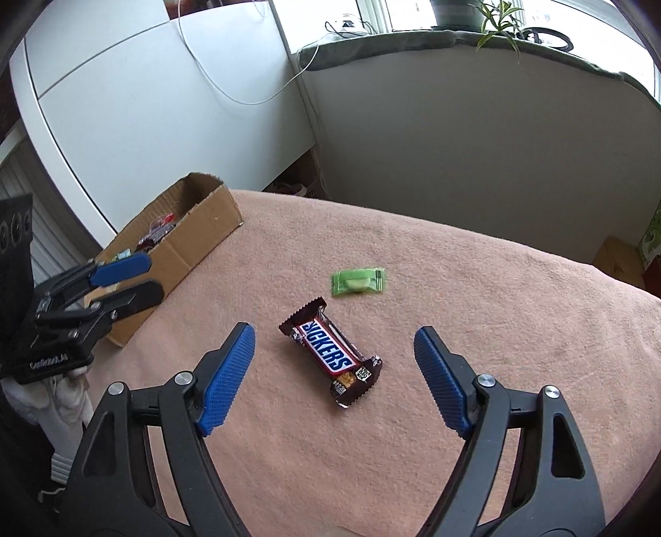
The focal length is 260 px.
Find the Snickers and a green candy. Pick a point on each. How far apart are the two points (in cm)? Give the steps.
Snickers: pixel (333, 352), depth ≈ 16.5 cm
Green candy: pixel (358, 281), depth ≈ 21.4 cm
Difference across the image ≈ 5.0 cm
Depth difference = 21.4 - 16.5 = 4.9 cm
Distance = sqrt(difference across the image^2 + depth difference^2) = sqrt(5.0^2 + 4.9^2) = 7.0 cm
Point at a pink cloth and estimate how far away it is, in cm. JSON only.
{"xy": [475, 289], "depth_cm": 18.3}
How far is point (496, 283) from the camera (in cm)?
18.0
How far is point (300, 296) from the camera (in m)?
0.224
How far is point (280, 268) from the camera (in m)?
0.253
